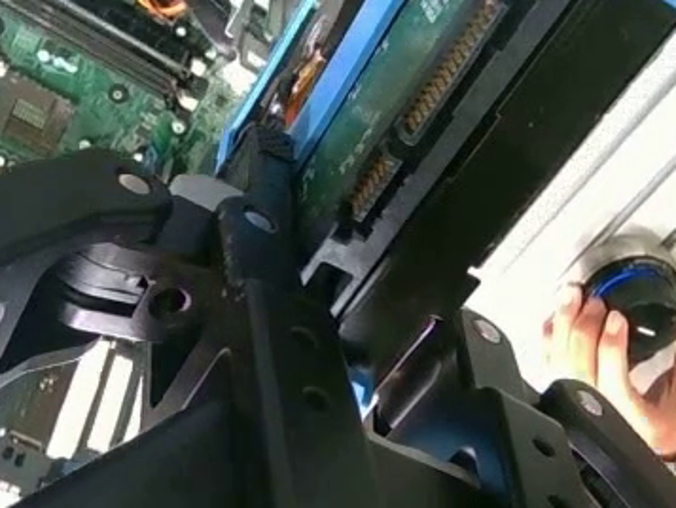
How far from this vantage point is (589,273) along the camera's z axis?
0.51 meters

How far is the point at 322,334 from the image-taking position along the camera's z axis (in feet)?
0.31

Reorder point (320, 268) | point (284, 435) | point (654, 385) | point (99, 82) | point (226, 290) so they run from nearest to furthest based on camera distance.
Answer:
point (284, 435) < point (226, 290) < point (320, 268) < point (99, 82) < point (654, 385)

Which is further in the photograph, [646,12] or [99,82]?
[99,82]

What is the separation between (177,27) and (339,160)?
0.954 ft

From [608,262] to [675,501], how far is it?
0.41 m

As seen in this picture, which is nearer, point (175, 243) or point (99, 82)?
point (175, 243)

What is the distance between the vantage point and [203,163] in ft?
1.44

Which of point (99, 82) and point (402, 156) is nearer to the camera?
point (402, 156)

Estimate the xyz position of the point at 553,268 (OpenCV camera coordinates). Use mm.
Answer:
(144, 10, 517)

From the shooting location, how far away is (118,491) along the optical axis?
0.07m

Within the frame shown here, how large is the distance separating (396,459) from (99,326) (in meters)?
0.05

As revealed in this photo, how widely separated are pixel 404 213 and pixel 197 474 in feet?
0.21

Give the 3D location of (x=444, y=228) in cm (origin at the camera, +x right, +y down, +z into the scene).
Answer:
(1.7, -0.4, 12.4)

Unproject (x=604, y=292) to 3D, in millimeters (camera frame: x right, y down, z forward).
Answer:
(169, 25, 491)

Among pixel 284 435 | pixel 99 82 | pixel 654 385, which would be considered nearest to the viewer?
pixel 284 435

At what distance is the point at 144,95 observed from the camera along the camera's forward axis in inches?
16.44

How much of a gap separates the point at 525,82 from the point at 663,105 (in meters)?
0.39

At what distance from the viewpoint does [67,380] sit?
1.517ft

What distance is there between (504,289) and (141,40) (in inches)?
11.48

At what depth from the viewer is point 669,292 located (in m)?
0.48

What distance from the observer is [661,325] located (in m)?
0.48

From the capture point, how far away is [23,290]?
9.3 centimetres
